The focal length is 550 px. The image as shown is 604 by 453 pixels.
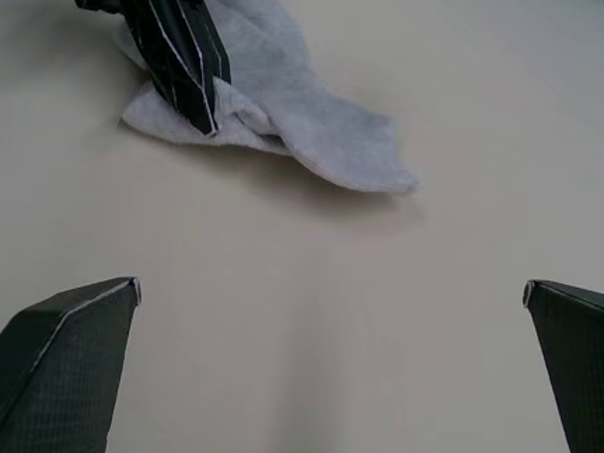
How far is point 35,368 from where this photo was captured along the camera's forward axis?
0.063 metres

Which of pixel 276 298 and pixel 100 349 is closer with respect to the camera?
pixel 100 349

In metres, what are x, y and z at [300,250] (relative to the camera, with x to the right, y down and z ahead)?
(0.000, 0.009, 0.200)

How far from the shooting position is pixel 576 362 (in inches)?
3.29

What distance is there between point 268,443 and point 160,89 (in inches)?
5.92

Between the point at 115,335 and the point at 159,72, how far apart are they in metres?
0.159

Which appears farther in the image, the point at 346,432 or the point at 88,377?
the point at 346,432

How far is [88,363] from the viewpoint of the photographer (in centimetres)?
7.8

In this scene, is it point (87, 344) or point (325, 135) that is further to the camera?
point (325, 135)

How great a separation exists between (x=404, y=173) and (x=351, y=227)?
0.040 meters

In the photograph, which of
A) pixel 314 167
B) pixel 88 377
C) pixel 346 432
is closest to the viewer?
pixel 88 377

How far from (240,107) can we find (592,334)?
0.575 feet

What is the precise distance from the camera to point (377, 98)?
296 mm

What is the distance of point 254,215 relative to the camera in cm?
20.7

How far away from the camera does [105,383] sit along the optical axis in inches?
3.34

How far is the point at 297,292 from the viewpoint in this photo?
18.6 cm

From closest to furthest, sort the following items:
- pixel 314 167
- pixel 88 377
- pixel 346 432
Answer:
pixel 88 377, pixel 346 432, pixel 314 167

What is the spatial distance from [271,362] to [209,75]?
0.404 feet

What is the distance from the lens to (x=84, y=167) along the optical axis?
0.205 m

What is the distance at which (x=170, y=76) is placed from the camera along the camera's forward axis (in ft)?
0.732

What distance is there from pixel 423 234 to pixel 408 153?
0.056 metres

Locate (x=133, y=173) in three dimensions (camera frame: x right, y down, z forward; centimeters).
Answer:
(-6.3, -2.0, 20.9)

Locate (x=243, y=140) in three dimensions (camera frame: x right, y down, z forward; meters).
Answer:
(-0.024, -0.035, 0.227)
